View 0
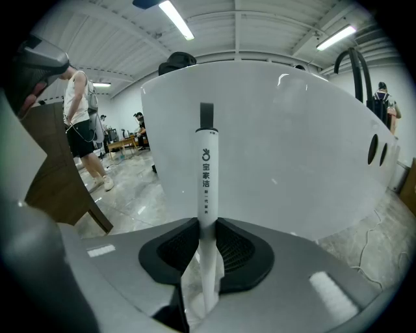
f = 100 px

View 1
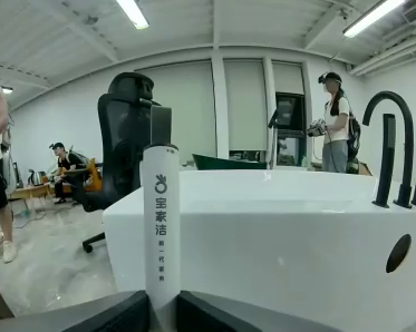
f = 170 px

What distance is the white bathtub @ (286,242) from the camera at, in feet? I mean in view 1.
0.8 feet

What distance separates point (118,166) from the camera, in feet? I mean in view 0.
4.8 feet

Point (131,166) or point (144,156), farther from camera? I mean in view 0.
Point (144,156)

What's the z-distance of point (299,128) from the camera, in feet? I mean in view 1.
11.0 feet

